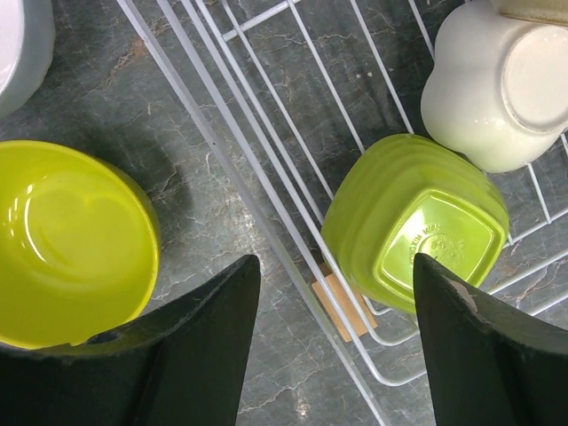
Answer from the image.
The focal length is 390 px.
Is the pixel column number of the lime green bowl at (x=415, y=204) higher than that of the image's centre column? Yes.
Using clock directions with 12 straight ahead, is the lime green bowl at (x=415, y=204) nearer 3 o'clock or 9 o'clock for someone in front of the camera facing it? 9 o'clock.
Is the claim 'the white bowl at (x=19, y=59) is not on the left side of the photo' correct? No.
